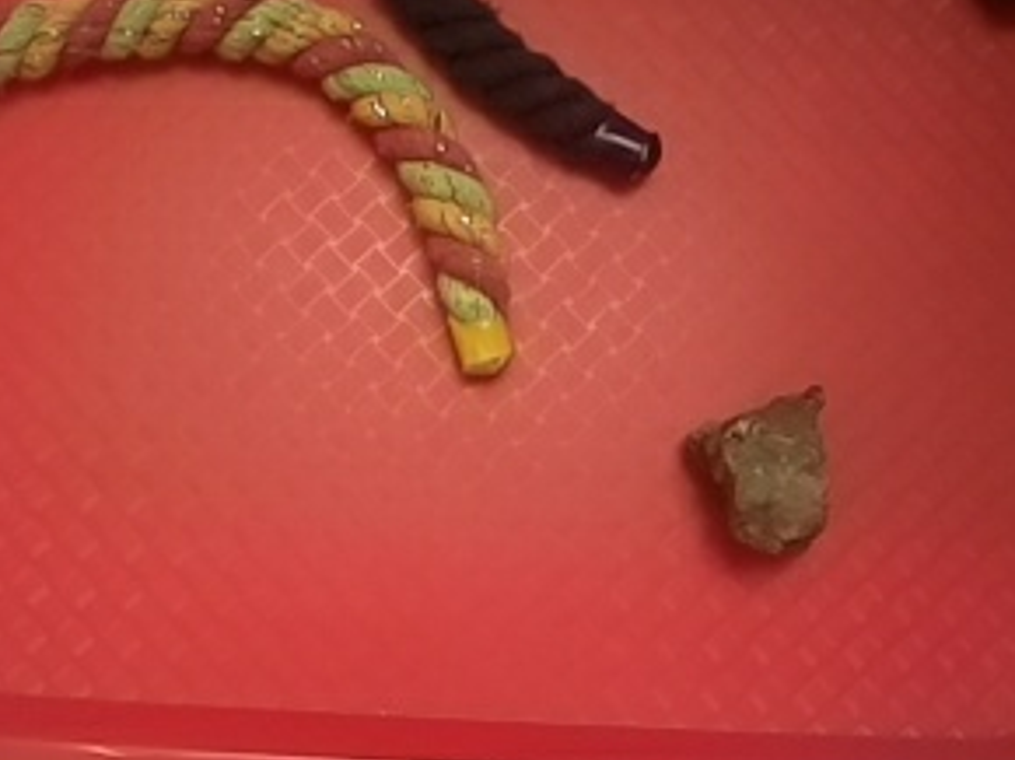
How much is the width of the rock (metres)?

0.028 meters

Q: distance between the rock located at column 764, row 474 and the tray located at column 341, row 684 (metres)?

0.110 meters

